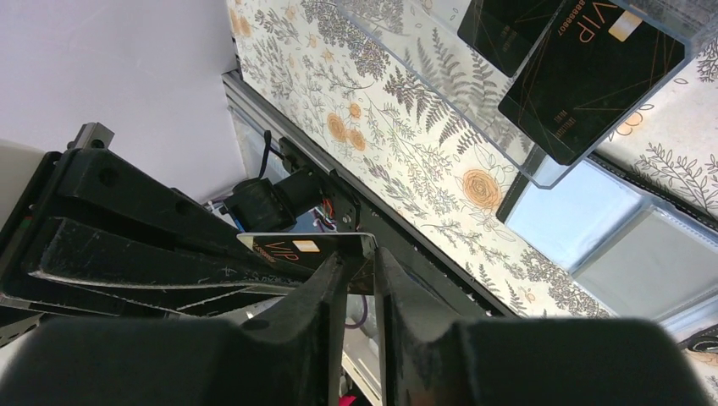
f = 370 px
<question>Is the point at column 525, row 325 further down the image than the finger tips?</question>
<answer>yes</answer>
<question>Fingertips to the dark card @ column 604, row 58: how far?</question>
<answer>roughly 149 mm</answer>
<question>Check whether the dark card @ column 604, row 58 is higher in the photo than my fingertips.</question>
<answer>yes</answer>
